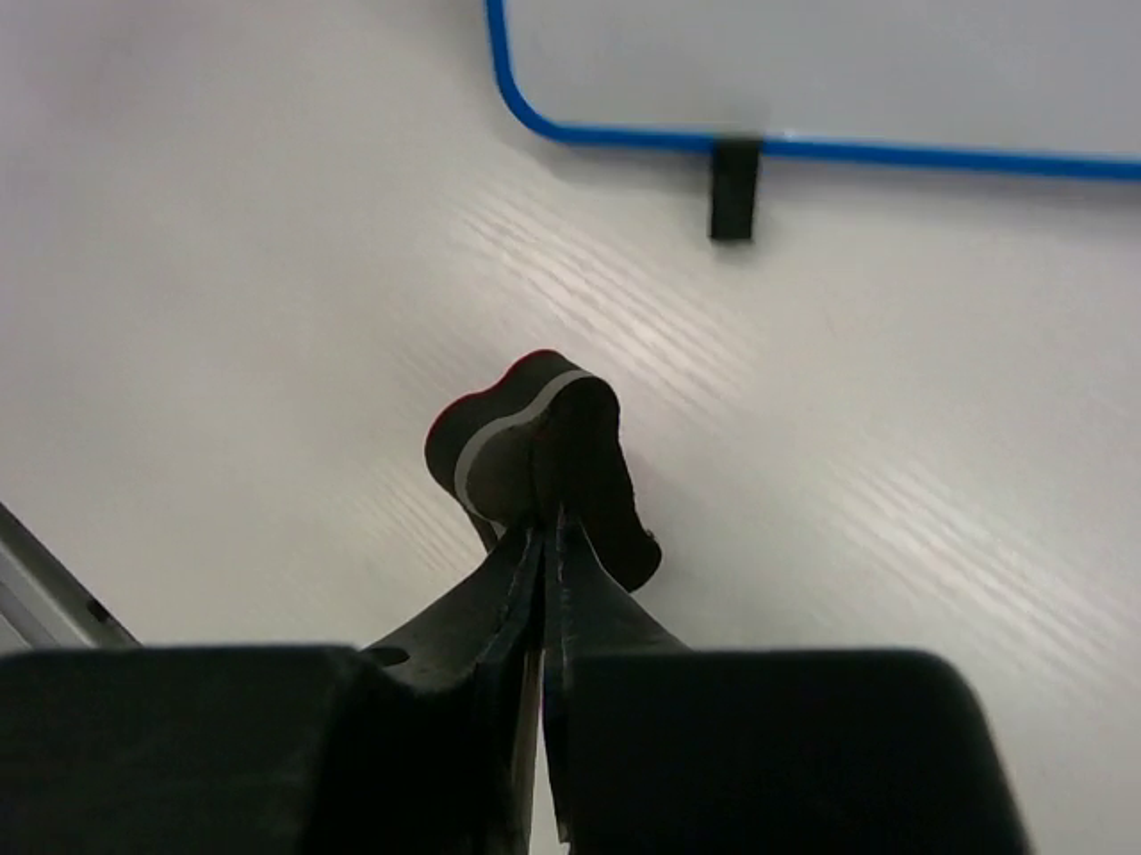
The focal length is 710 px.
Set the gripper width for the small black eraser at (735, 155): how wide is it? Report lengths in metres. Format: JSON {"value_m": 0.013}
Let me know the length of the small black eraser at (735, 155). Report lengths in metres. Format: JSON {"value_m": 0.028}
